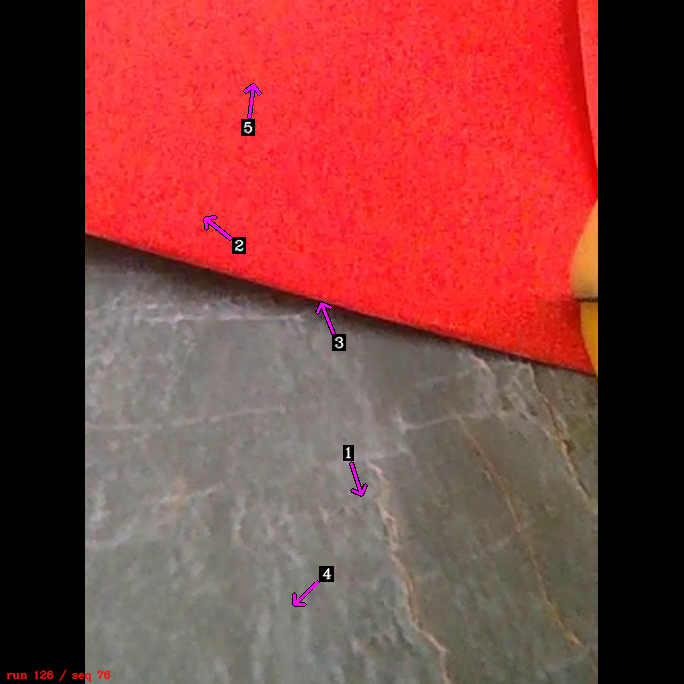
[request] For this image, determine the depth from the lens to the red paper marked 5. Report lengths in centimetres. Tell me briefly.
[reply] About 10 cm.
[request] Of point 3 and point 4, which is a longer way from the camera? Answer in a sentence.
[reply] It would be point 3.
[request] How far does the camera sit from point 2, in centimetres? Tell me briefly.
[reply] Somewhere near 8 cm.
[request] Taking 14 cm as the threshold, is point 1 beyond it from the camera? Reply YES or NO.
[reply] NO
